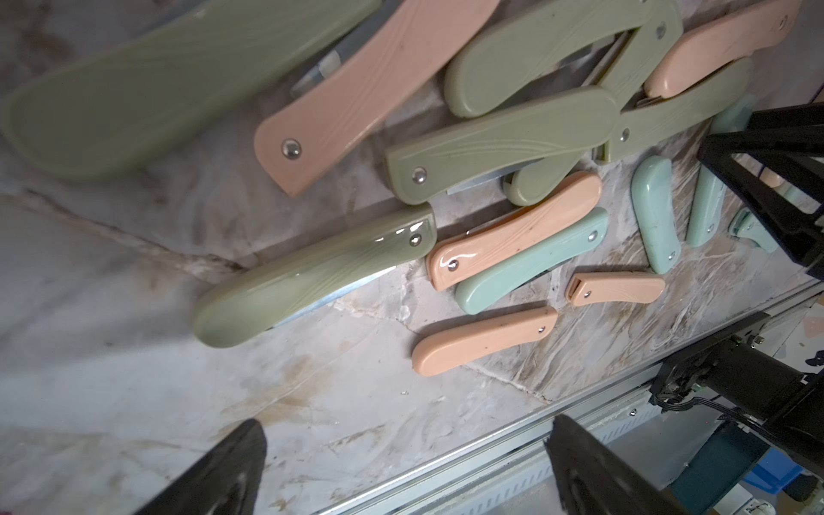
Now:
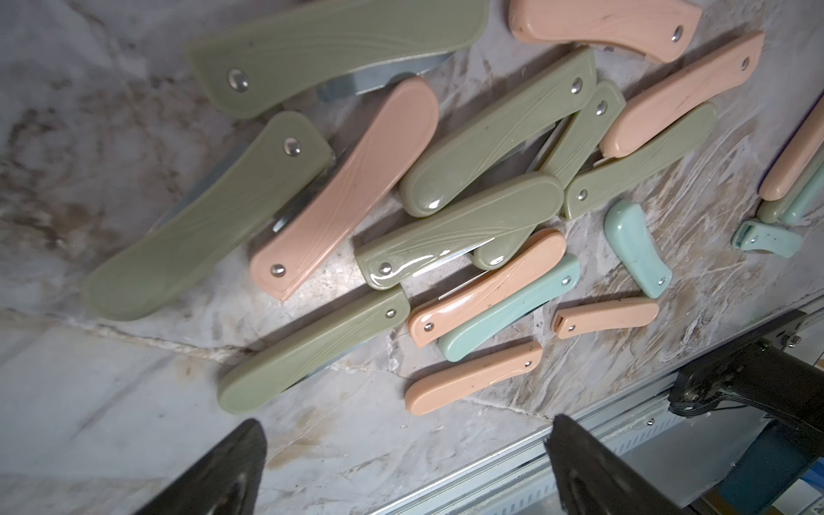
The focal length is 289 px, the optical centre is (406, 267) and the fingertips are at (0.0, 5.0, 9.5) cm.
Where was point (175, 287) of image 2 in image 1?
[151, 141]
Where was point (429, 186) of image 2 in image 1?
[482, 75]
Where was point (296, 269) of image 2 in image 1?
[315, 154]
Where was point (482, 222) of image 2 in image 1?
[535, 132]
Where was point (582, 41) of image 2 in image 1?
out of view
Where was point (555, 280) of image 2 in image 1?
[583, 234]
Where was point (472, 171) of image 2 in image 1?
[528, 70]
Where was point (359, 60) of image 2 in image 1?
out of view
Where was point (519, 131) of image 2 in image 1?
[584, 29]
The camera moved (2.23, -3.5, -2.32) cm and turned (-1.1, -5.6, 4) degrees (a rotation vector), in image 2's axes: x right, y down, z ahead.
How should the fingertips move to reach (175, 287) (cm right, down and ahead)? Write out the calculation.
In image 1: (151, 141)
Lens distortion: small
Without the rotation = (151, 141) rotated by (1.1, 5.6, -4) degrees = (188, 160)
Parallax in y = 160 - 287 = -127 px
Pixels from centre = 160 - 267 = -107 px
Depth = (focal length * move down - pixels from centre * move ahead) / parallax = (289 * (-3.5) - (-107) * (-2.32)) / (-127) = (-1011.5 - 248.24) / (-127) = -1259.74 / (-127) = 9.9 cm
Right of the camera = (x - centre x) * depth / focal length = (175 - 406) * 9.9 / 289 = -7.9 cm
Down from the camera = (y - centre y) * depth / focal length = (287 - 267) * 9.9 / 289 = 0.7 cm
From the fingertips = (right, down, depth) - fingertips = (-7.9, 0.7, 9.9) - (0.0, 5.0, 9.5) = (-7.9, -4.3, 0.4) cm
Between the fingers? no
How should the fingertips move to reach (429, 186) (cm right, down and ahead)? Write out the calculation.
In image 1: (482, 75)
Lens distortion: small
Without the rotation = (482, 75) rotated by (1.1, 5.6, -4) degrees = (500, 55)
Parallax in y = 55 - 186 = -131 px
Pixels from centre = 55 - 267 = -212 px
Depth = (focal length * move down - pixels from centre * move ahead) / parallax = (289 * (-3.5) - (-212) * (-2.32)) / (-131) = (-1011.5 - 491.84) / (-131) = -1503.34 / (-131) = 11.5 cm
Right of the camera ~ 0.9 cm
Down from the camera ~ -3.0 cm
From the fingertips = (right, down, depth) - fingertips = (0.9, -3.0, 11.5) - (0.0, 5.0, 9.5) = (0.9, -8.0, 2.0) cm
Between the fingers? no
